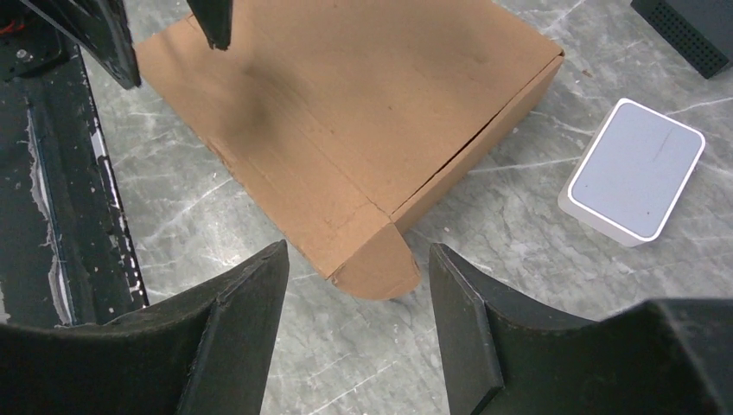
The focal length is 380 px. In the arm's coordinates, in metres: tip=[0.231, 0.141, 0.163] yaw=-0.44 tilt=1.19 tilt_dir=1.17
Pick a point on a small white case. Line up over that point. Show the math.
Small white case: pixel (619, 194)
Where the gripper would land: (381, 285)
Gap right in the image ≈ 0.177 m
Gap up in the image ≈ 0.067 m
Image right, in the arm's axes = (cos(yaw), sin(yaw)) = (cos(-0.44), sin(-0.44)) = (0.905, -0.426)
Image up, in the arm's axes = (-sin(yaw), cos(yaw)) = (0.426, 0.905)
Move = gap right * image right + gap up * image up = 0.177 * (0.905, -0.426) + 0.067 * (0.426, 0.905) = (0.189, -0.015) m
Target = tip + move = (0.231, 0.141) + (0.189, -0.015) = (0.420, 0.126) m
Length of the move = sqrt(0.189^2 + (-0.015)^2) = 0.190 m
Already lined up (within 0.02 m)? 0.190 >= 0.02, so no
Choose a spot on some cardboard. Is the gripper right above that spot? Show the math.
Cardboard: pixel (360, 95)
Where the gripper would land: (381, 285)
Gap right in the image ≈ -0.013 m
Gap up in the image ≈ 0.139 m
Image right, in the arm's axes = (cos(yaw), sin(yaw)) = (cos(-0.44), sin(-0.44)) = (0.905, -0.426)
Image up, in the arm's axes = (-sin(yaw), cos(yaw)) = (0.426, 0.905)
Move = gap right * image right + gap up * image up = -0.013 * (0.905, -0.426) + 0.139 * (0.426, 0.905) = (0.047, 0.131) m
Target = tip + move = (0.231, 0.141) + (0.047, 0.131) = (0.278, 0.272) m
Length of the move = sqrt(0.047^2 + 0.131^2) = 0.139 m
Lined up (within 0.02 m)? 0.139 >= 0.02, so no
